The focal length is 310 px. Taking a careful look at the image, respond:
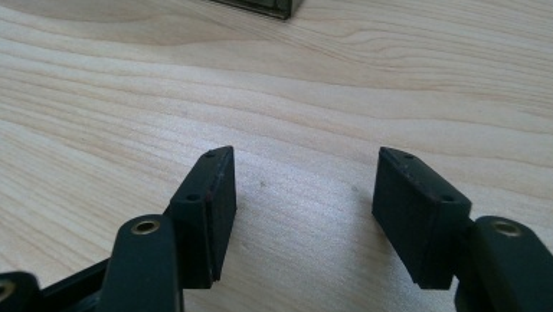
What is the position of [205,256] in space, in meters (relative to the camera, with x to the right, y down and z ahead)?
(-0.016, 0.023, 0.070)

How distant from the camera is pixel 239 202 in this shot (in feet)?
0.360

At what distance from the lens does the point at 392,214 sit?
83mm

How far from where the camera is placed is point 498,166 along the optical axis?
0.380ft

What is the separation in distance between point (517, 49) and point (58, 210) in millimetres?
207

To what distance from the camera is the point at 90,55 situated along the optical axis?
0.148m

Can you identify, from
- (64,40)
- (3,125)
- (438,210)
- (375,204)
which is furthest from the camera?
(64,40)

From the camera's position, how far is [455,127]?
4.92 inches

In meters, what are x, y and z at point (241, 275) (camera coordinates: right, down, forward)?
(-0.011, 0.037, 0.097)

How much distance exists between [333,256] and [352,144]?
44 millimetres

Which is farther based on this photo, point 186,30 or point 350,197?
point 186,30

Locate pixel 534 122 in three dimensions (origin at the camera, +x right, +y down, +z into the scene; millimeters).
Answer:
(106, -14, 126)

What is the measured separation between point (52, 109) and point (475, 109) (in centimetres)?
17.7

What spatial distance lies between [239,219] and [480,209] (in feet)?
0.274

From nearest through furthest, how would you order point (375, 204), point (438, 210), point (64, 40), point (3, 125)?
1. point (438, 210)
2. point (375, 204)
3. point (3, 125)
4. point (64, 40)

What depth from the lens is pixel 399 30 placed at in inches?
6.10

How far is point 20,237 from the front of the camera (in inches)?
4.09

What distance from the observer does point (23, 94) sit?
0.136m

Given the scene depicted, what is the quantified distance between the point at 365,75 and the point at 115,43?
0.119 meters

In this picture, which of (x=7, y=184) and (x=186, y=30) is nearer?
(x=7, y=184)

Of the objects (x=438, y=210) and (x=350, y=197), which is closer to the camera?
(x=438, y=210)

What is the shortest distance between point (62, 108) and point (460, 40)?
184 mm

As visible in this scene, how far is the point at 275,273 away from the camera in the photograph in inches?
3.83
